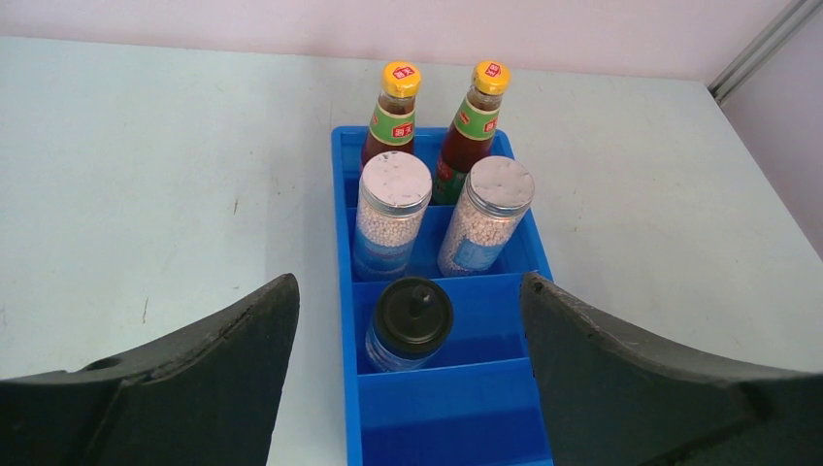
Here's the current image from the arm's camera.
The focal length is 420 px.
Query: How far is the blue tray from where the picture was taken, in cm?
Result: About 39.5 cm
Query: How far is the black-lidded jar at pixel (412, 319) from where the picture was taken, in cm?
Result: About 31.9 cm
Query: How far is the grey-lidded jar at pixel (498, 188) from where the picture was taken, in cm?
Result: About 34.7 cm
Query: the grey-lidded jar at pixel (498, 188), width
Give it in cm.
Result: About 5.5 cm
